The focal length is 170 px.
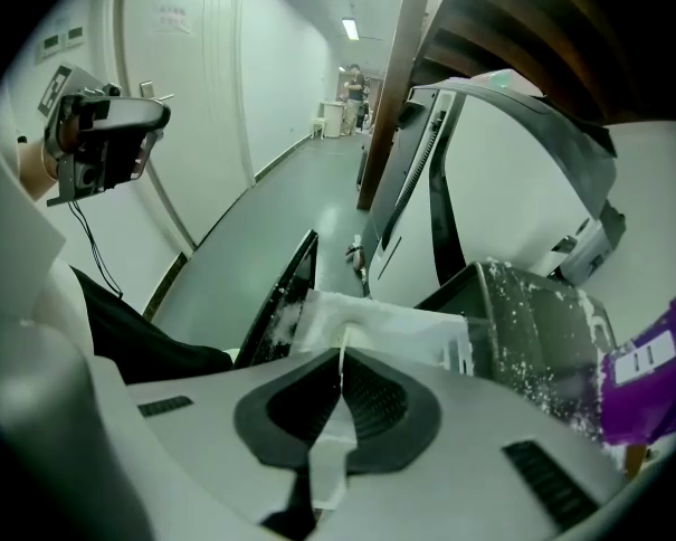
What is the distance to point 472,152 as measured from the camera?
0.24 meters

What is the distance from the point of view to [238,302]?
3.176ft

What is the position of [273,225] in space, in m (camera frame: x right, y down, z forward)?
(-0.570, -0.394, 1.394)

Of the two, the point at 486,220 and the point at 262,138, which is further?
the point at 262,138

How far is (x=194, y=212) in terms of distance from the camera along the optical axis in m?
1.07

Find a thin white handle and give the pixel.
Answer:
(327, 452)

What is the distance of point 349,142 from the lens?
3006mm

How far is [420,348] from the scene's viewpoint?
133mm

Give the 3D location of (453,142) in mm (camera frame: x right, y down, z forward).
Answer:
(257, -285, 273)

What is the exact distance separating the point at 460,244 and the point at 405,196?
243mm

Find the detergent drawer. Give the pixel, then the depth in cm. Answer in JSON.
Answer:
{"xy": [388, 316], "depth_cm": 13.5}

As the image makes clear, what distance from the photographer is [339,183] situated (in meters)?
1.88

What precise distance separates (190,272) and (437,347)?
152.8 cm

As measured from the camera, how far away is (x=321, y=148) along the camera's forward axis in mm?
2683

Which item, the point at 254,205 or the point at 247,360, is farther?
the point at 254,205

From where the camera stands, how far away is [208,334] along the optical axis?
82.8 centimetres

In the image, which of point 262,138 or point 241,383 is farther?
point 262,138

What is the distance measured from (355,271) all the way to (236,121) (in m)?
1.73

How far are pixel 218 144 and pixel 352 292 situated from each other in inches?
63.88
